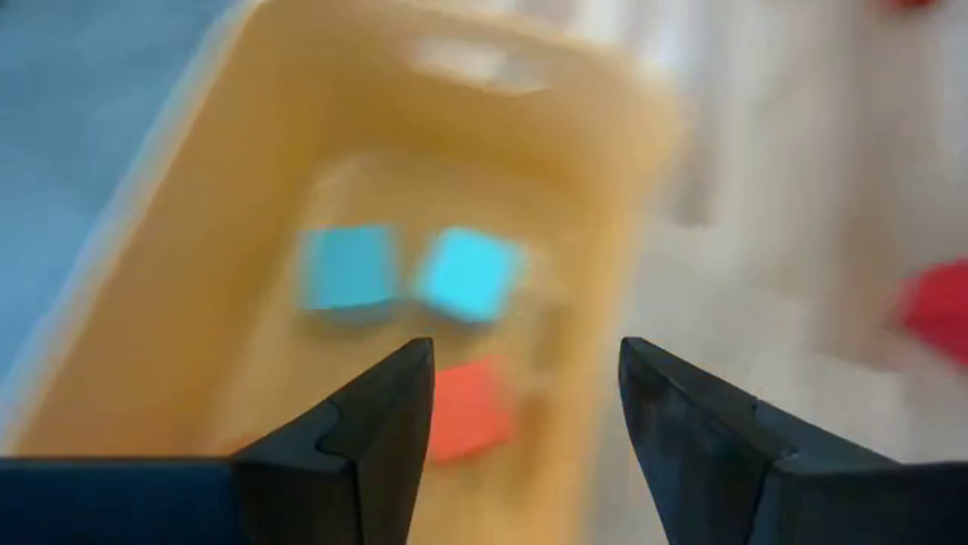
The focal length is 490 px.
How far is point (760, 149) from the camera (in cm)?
24.1
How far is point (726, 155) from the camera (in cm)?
23.9
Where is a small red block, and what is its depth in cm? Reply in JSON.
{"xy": [468, 409], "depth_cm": 16.5}
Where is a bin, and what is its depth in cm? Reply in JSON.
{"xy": [636, 182], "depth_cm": 17.1}
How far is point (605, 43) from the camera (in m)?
0.254
